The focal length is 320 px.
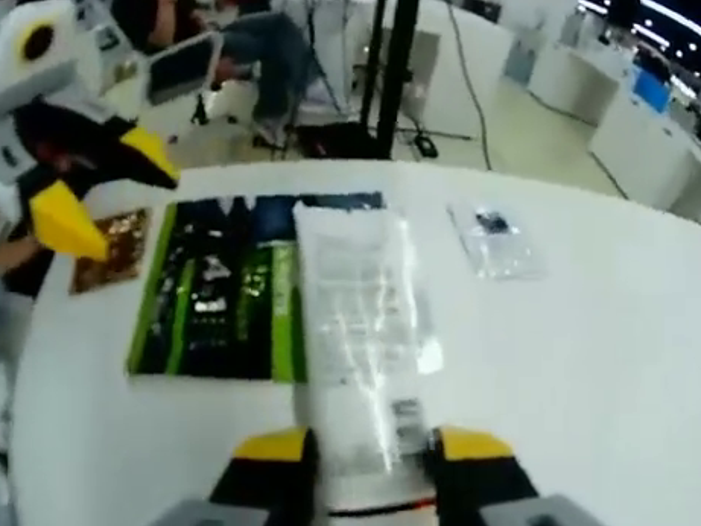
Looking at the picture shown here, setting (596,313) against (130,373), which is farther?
(596,313)

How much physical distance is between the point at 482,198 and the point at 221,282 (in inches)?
7.64

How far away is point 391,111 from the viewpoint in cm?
50.3

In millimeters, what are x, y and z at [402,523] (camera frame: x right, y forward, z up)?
(20, 98, -108)

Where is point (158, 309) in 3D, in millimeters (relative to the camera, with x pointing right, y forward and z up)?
(-106, 150, -23)

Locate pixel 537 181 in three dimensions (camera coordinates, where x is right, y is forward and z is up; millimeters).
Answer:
(175, 259, 81)

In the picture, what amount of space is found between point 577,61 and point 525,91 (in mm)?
744

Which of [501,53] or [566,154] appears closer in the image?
[501,53]

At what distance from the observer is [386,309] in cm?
13.9

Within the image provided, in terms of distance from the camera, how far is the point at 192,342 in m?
0.141

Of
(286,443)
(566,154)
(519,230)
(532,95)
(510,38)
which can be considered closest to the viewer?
(286,443)

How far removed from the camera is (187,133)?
58.72 inches

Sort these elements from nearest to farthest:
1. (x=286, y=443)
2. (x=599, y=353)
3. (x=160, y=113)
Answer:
1. (x=286, y=443)
2. (x=599, y=353)
3. (x=160, y=113)

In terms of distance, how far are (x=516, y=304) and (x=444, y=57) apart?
64.89 inches

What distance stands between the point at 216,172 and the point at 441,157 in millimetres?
1552

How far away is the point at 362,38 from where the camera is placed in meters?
1.301

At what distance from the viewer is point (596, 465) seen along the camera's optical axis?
109mm

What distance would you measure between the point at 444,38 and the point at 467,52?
149mm

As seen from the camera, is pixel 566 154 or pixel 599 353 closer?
pixel 599 353

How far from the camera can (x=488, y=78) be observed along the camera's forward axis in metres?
1.433

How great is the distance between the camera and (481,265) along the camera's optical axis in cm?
18.7

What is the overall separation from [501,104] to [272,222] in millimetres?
2787

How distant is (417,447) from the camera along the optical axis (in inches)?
3.80
